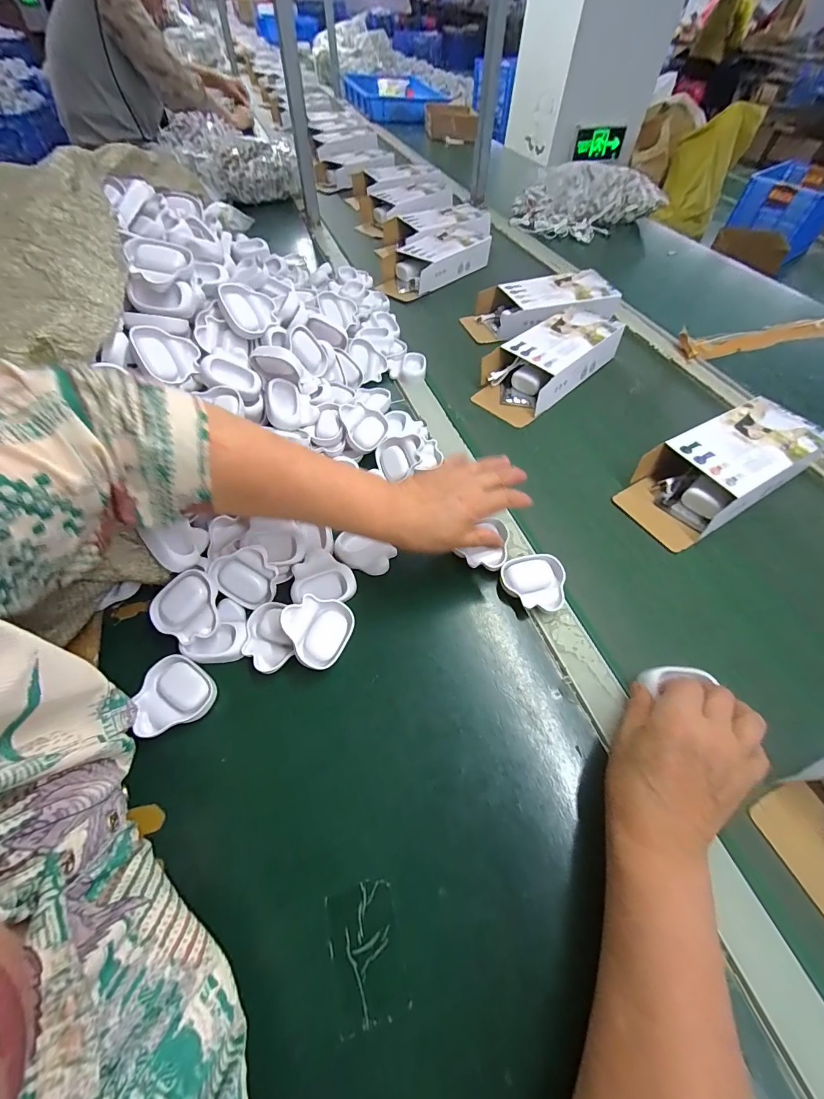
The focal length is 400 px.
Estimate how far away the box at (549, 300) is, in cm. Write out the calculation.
Edges: (461, 325), (616, 289)
True size ≈ 27.4 cm
Size in pixels = sqrt((616 - 461)^2 + (325 - 289)^2) = 159 px
Depth = focal length * true size / size in pixels = 400 * 27.4 / 159 = 68.9 cm
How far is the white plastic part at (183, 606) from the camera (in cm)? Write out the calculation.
Edges: (185, 571), (185, 643)
True size ≈ 6.7 cm
Size in pixels = 643 - 571 = 72 px
Depth = focal length * true size / size in pixels = 400 * 6.7 / 72 = 37.2 cm
